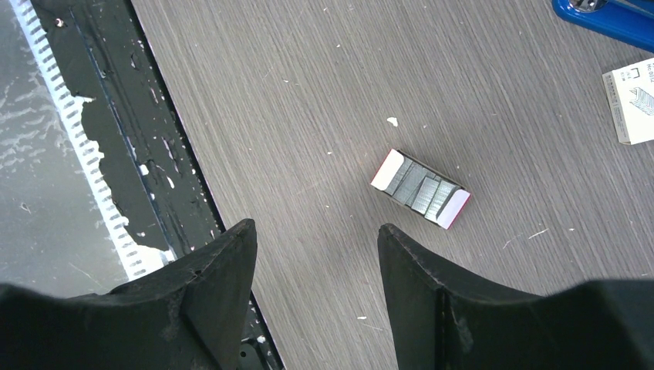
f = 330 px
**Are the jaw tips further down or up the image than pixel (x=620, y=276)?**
In the image, the jaw tips appear further up.

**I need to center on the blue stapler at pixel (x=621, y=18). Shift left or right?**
Looks like right.

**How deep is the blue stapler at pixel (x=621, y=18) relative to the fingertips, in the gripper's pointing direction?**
Looks like 167 mm.

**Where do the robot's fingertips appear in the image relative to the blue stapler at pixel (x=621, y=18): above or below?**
The robot's fingertips appear below the blue stapler at pixel (x=621, y=18) in the image.

